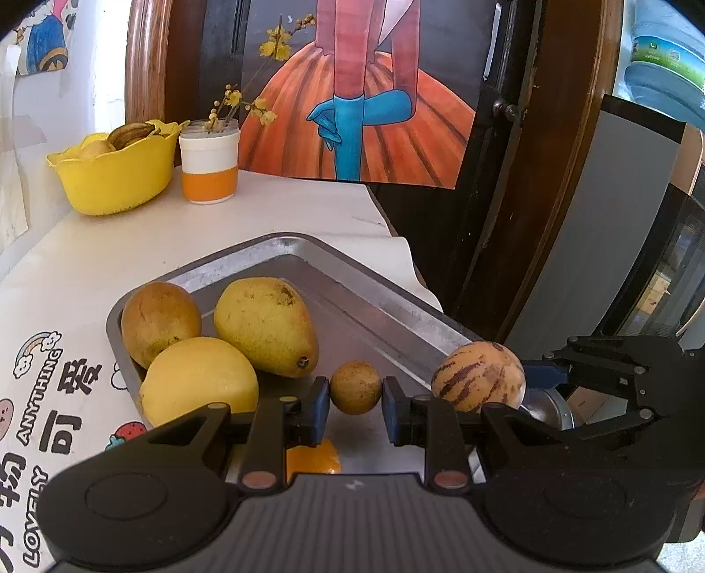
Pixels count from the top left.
### Please report how much more distance separates the camera from the yellow pear-shaped fruit located at <264, 326> than from the orange located at <314, 459>. No need to be exact.
about 4 cm

### Please report how much more distance separates the camera from the metal tray located at <352, 273> than from the small brown round fruit located at <356, 387>. No need to be exact.
about 13 cm

### Please report how much more distance separates the camera from the yellow bowl located at <115, 176> than from point <370, 382>. No need to be exact.
about 14 cm

### Please report how much more distance separates the camera from point <129, 260> than from the lemon located at <198, 381>. No need to be exact.
about 14 cm

### Please report how much more distance separates the camera from point <91, 232> than from point <520, 419>. No need to be exact.
about 22 cm

